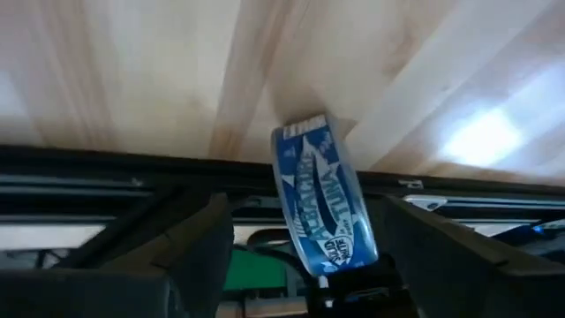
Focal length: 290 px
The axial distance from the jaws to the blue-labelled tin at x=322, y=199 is 26 mm.
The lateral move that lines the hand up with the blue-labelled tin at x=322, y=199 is 7 mm right.
